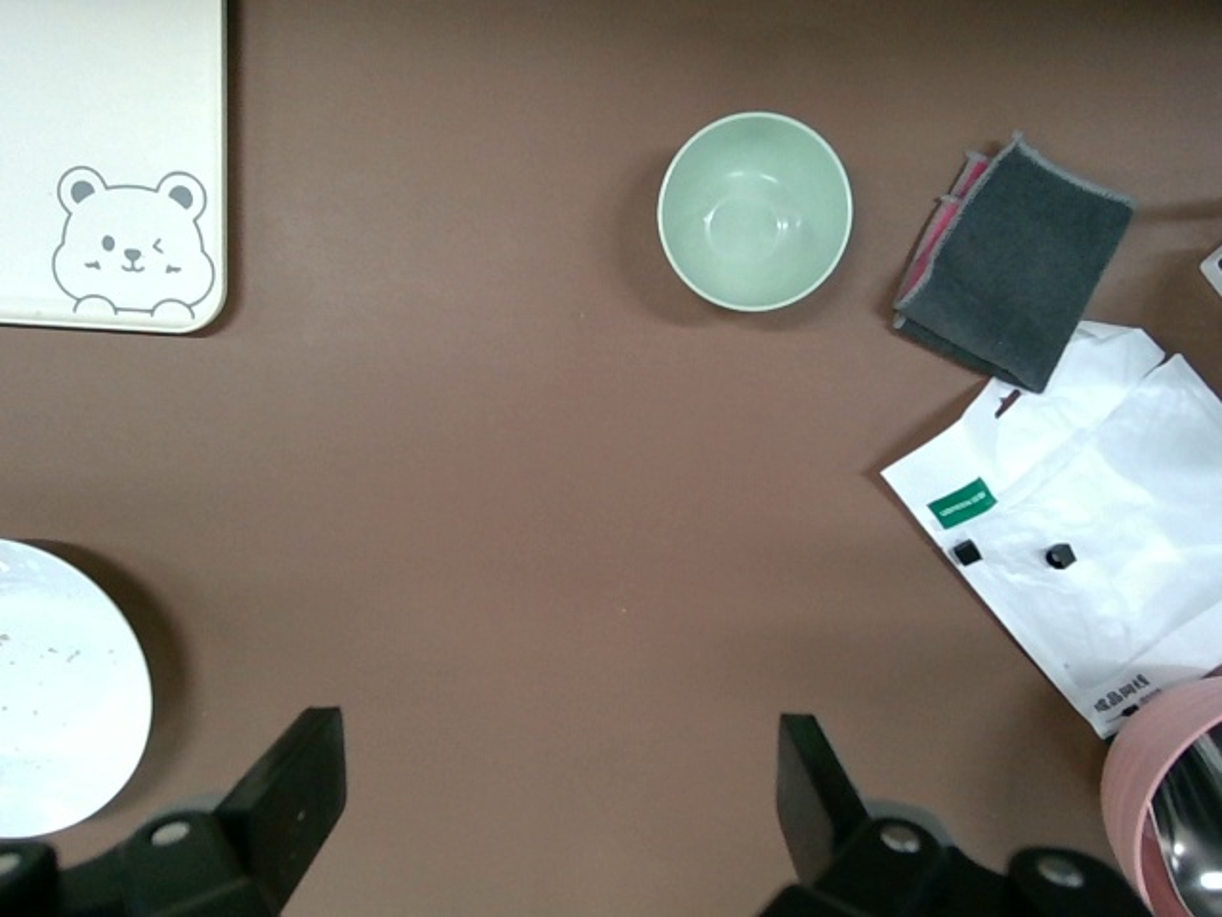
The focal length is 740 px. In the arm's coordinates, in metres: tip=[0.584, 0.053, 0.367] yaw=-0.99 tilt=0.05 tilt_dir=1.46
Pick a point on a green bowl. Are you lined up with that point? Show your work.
Green bowl: at (757, 199)
Where the gripper would land: (614, 499)
Offset right in the image: about 0.099 m
Offset up in the image: about 0.204 m
Image right, in the arm's axes = (cos(yaw), sin(yaw)) = (cos(-0.99), sin(-0.99)) = (0.549, -0.836)
Image up, in the arm's axes = (-sin(yaw), cos(yaw)) = (0.836, 0.549)
Move = offset right * image right + offset up * image up = 0.099 * (0.549, -0.836) + 0.204 * (0.836, 0.549) = (0.225, 0.029) m
New position = tip + move = (0.584, 0.053) + (0.225, 0.029) = (0.809, 0.082) m
Length of the move = sqrt(0.225^2 + 0.029^2) = 0.227 m
Lined up (within 0.02 m)? 0.227 >= 0.02, so no
